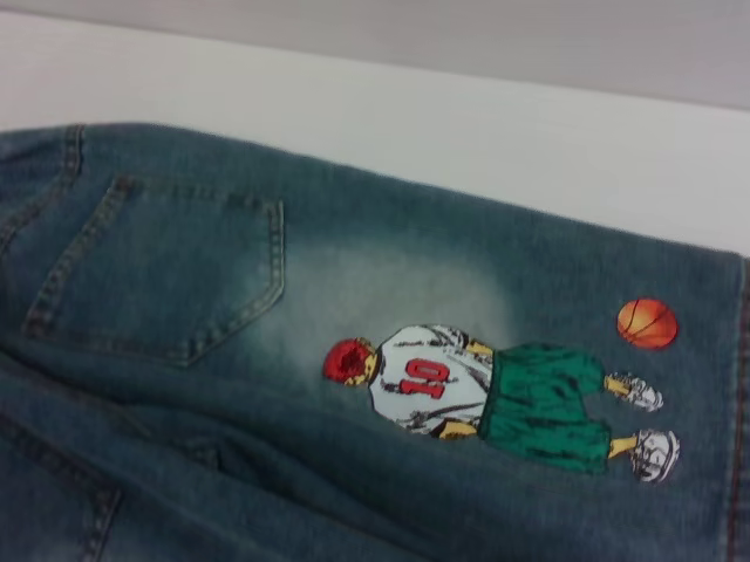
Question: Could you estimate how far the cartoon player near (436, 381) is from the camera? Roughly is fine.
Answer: About 34 cm from the camera.

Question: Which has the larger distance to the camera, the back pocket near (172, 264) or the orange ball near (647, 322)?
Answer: The back pocket is more distant.

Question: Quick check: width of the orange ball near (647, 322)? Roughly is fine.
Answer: I'd estimate 3 cm.

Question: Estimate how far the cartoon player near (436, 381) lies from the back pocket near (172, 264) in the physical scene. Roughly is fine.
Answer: It's about 16 cm.

